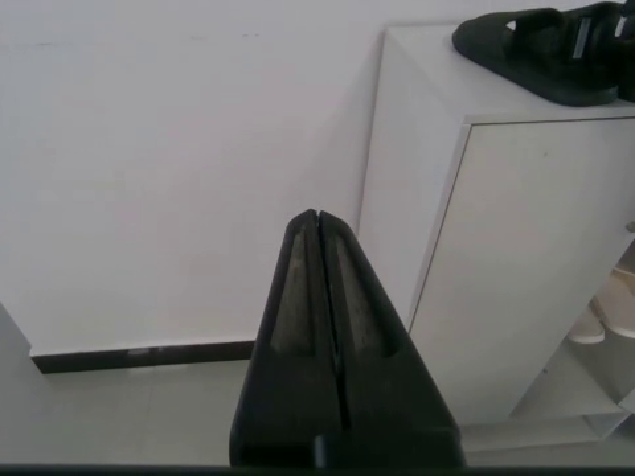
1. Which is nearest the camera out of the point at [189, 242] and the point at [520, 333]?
The point at [520, 333].
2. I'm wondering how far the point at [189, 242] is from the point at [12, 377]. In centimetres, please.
Around 69.4 centimetres.
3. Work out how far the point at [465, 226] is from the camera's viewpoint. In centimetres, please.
Around 54.7 centimetres.
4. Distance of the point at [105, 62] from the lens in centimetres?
Around 61.4 centimetres.
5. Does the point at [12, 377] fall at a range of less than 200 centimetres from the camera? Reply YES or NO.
YES.
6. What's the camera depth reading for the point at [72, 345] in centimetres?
Around 105.0 centimetres.
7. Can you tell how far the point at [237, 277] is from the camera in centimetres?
Around 97.0 centimetres.
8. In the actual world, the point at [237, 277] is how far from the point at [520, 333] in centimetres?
Around 57.1 centimetres.
